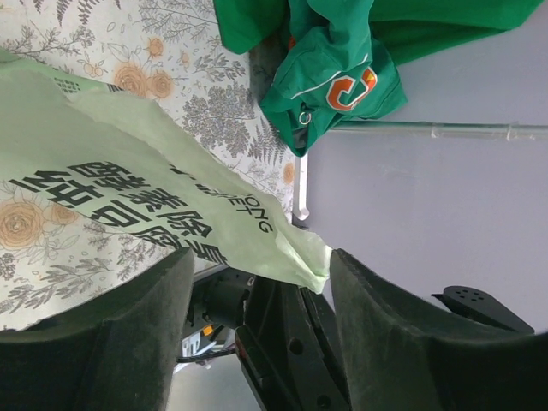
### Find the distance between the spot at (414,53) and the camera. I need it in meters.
0.636

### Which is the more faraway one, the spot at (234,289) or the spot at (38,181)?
spot at (234,289)

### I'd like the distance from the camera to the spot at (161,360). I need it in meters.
0.100

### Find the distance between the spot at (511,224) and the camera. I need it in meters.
0.598

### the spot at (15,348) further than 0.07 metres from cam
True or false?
False

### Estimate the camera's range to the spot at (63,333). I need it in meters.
0.063

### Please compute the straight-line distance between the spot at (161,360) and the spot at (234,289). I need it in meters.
0.410

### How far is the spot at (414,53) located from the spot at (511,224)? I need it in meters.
0.328

